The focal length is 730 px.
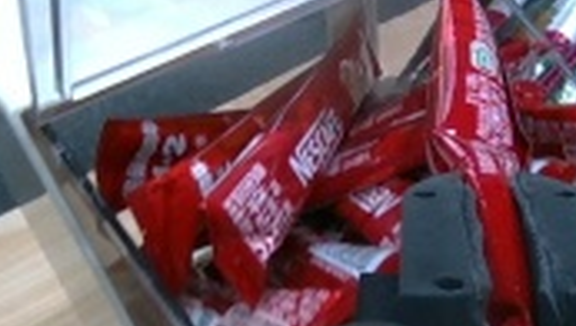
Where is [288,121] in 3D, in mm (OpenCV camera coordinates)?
(1, -10, 184)

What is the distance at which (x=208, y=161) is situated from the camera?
0.17 m

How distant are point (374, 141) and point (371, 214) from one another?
23 millimetres

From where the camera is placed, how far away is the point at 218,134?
18.8 centimetres

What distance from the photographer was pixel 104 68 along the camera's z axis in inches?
6.01

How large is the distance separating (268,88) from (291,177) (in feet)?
0.15

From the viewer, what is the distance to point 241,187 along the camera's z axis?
0.16m

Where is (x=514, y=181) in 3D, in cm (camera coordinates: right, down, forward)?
(3.3, 0.3, 10.2)

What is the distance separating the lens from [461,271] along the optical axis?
0.08m

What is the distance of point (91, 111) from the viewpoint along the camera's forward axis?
0.17 m

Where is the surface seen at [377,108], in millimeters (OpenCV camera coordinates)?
(26, -15, 200)

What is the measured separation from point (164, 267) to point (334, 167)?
0.05m

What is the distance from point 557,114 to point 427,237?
0.12m

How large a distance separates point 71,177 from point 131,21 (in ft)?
0.12

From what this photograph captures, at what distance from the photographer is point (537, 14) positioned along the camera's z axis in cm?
23.6

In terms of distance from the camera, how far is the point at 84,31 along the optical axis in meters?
0.16

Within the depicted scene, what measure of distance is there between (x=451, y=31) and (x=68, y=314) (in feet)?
1.12

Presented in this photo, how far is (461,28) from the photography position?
157mm
